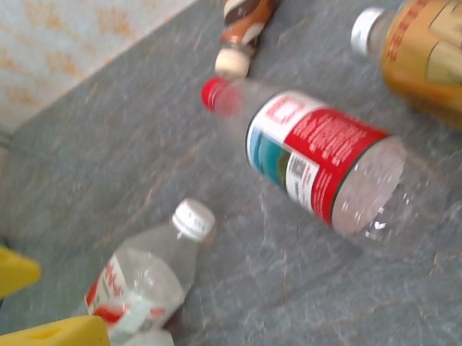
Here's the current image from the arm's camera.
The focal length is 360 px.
**From the camera's view, a person staring at the red-labelled bottle near (351, 173) hears 'look at the white cap near (193, 218)'. Which way do they turn, left or right?
Options: right | left**
left

**If a zoomed-in crop is centered on the white cap near (193, 218) and I want it on the red-labelled bottle near (351, 173) instead, which way do I slide the crop, left or right?
Options: right | left**
right

